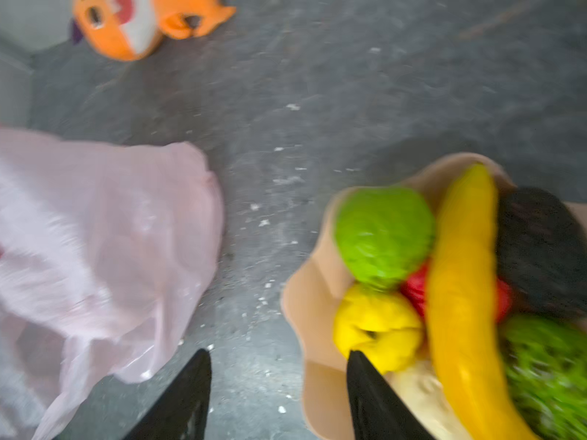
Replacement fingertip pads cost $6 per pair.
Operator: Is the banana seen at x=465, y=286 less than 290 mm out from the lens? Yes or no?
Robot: yes
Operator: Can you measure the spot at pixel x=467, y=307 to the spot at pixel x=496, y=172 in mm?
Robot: about 98 mm
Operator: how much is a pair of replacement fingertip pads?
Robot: $6 per pair
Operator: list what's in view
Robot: A pale bowl of what look like toy fruits and vegetables, a pinkish-white plastic bag, an orange and white toy-like object, and two dark gripper fingers on a grey surface.
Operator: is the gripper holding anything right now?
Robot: No, the gripper fingers look open and empty.
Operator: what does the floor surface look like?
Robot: It's dark grey with scattered light specks and blotches.
